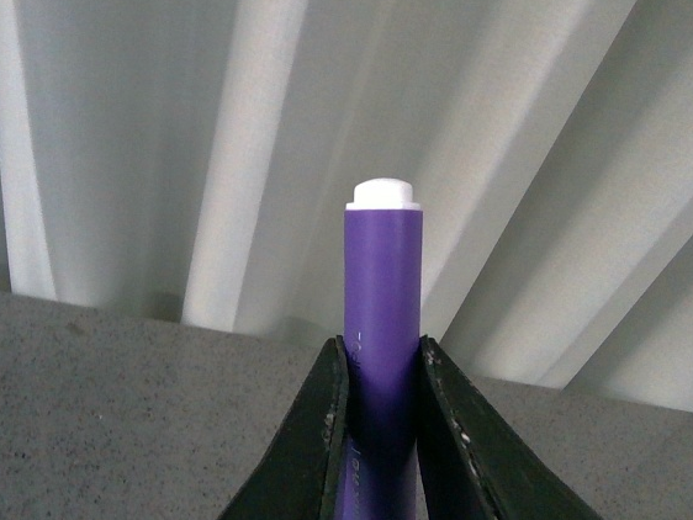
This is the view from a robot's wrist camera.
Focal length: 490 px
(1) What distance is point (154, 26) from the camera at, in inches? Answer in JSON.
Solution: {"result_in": 12.1}
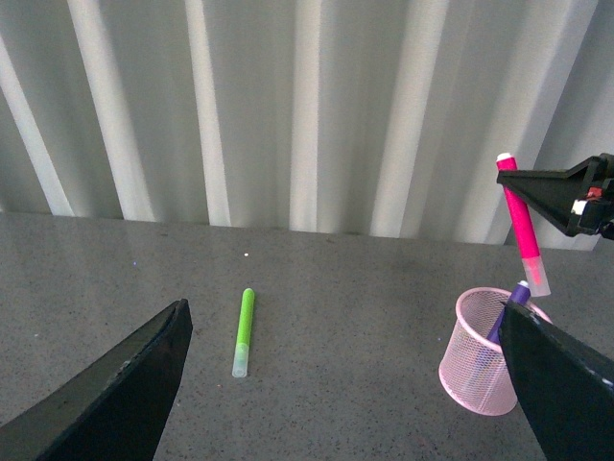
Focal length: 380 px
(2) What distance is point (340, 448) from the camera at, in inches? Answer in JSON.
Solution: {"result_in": 13.7}
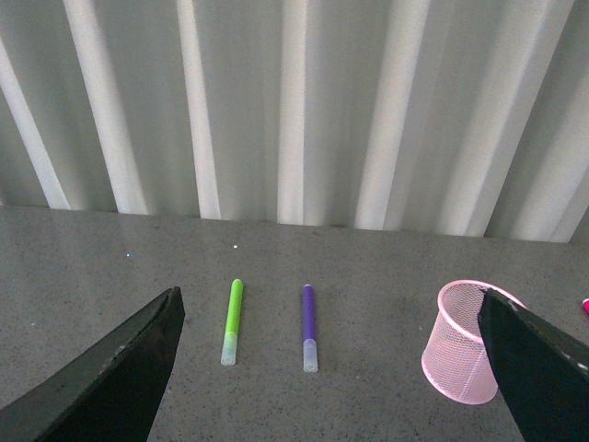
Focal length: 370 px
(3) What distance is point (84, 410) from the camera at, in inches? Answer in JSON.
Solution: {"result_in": 2.4}
